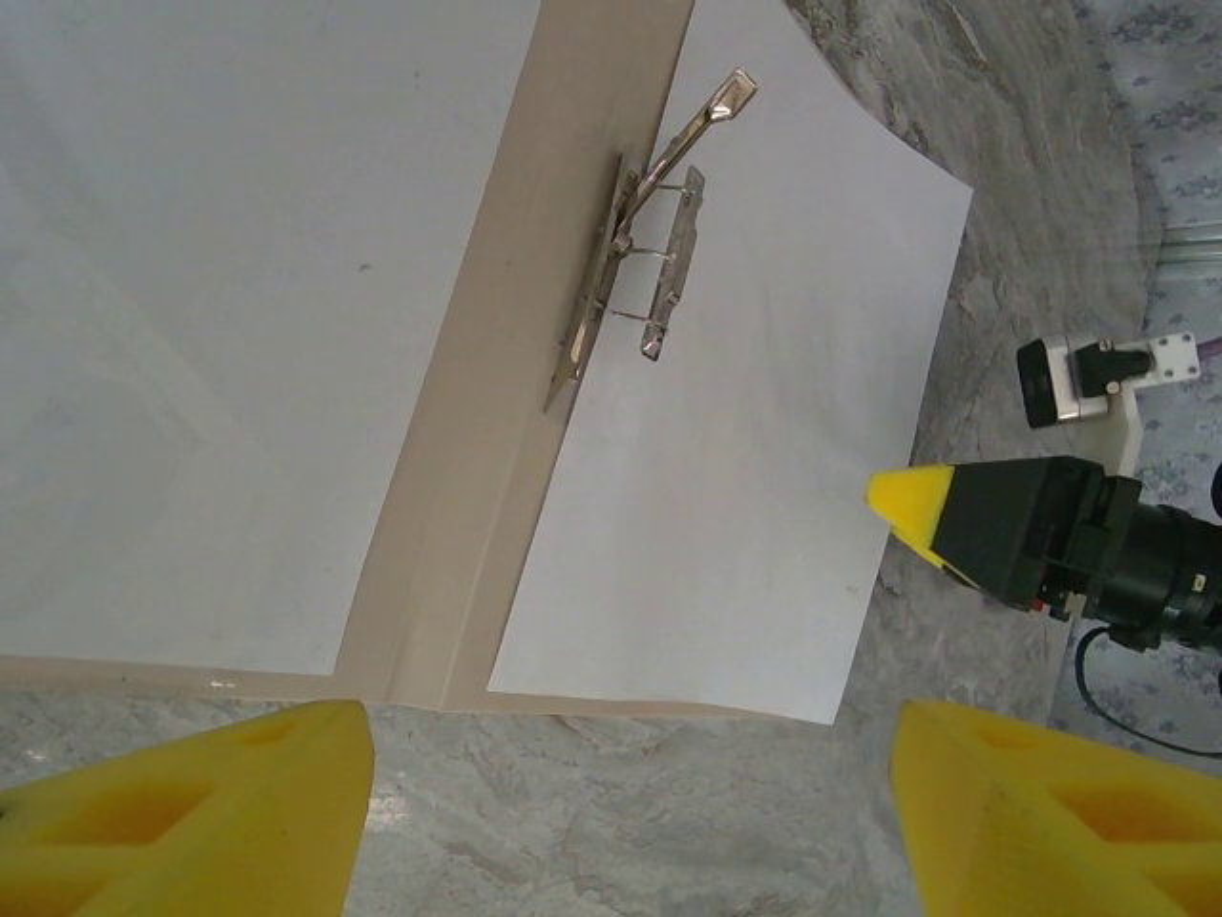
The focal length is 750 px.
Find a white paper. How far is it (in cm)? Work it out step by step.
Pixel: (707, 553)
Edge pixels: (662, 699), (846, 92)
Span in the image = sqrt((846 - 662)^2 + (699 - 92)^2) = 634 px
Physical span: about 29.6 cm
Depth = focal length * physical span / span in the image = 750 * 29.6 / 634 = 35.0 cm
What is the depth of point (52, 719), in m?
0.179
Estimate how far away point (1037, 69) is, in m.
0.498
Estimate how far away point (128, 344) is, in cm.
17.9
